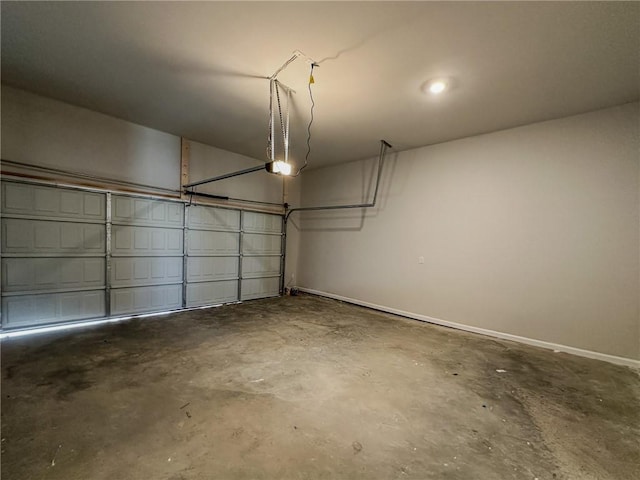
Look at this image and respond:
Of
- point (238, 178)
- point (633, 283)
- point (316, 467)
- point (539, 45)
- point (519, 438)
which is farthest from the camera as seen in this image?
point (238, 178)

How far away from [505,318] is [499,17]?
11.9 ft

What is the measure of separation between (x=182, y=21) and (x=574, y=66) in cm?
356

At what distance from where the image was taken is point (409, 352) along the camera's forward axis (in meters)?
3.18

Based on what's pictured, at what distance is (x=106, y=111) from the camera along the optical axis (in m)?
3.76

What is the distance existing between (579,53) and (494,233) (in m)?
2.24

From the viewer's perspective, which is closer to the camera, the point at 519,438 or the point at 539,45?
the point at 519,438

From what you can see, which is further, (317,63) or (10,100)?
(10,100)

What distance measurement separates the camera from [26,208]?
336 cm

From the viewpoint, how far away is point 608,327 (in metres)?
3.08

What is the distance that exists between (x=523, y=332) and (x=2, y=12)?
21.0ft

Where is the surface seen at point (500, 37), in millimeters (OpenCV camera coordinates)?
(1499, -1682, 2131)

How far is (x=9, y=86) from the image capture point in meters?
3.20

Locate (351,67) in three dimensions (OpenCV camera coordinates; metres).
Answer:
(0.32, -1.73, 2.57)

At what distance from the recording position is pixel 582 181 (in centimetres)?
324

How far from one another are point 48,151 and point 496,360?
6.36m

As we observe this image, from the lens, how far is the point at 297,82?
2.87 metres

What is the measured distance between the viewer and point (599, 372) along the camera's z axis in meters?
2.79

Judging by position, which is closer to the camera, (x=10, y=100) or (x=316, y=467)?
(x=316, y=467)

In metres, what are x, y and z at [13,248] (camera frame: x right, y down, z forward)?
(-3.94, 0.11, 3.30)

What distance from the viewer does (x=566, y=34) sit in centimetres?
207

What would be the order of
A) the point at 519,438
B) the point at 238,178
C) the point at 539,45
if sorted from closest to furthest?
the point at 519,438 < the point at 539,45 < the point at 238,178

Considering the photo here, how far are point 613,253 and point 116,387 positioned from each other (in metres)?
5.45
